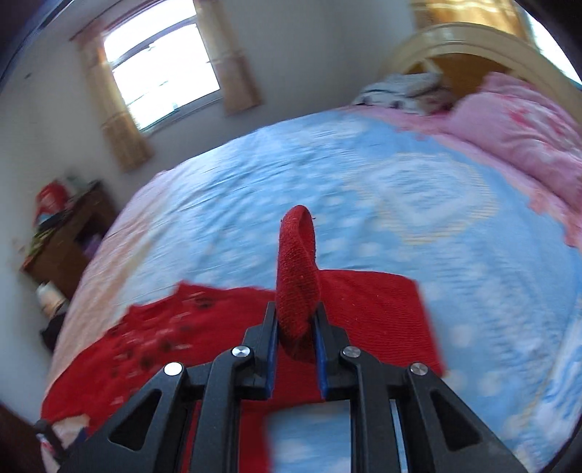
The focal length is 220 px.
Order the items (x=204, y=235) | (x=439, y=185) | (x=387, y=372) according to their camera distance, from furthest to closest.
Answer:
(x=204, y=235), (x=439, y=185), (x=387, y=372)

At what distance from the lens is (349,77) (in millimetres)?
1578

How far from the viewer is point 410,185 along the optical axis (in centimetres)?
41.2

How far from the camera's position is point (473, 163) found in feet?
1.37

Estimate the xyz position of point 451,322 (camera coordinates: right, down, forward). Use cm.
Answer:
(18.1, 8.3, 20.6)

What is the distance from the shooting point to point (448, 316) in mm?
212

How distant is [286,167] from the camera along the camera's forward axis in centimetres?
62.3

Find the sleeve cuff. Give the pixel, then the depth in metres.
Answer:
(297,262), 0.123 metres

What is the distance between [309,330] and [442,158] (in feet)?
1.94

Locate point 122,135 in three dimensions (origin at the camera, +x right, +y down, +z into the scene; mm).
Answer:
(-1529, -1021, 1378)

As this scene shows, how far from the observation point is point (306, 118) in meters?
1.13

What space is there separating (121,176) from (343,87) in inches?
90.00

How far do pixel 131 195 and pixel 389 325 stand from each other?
245.7 centimetres

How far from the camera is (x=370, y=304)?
0.757 feet

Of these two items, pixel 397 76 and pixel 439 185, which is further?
pixel 397 76

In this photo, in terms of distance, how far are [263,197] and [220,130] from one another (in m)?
1.63

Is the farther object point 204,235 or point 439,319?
point 204,235

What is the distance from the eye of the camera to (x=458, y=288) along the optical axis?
0.760ft
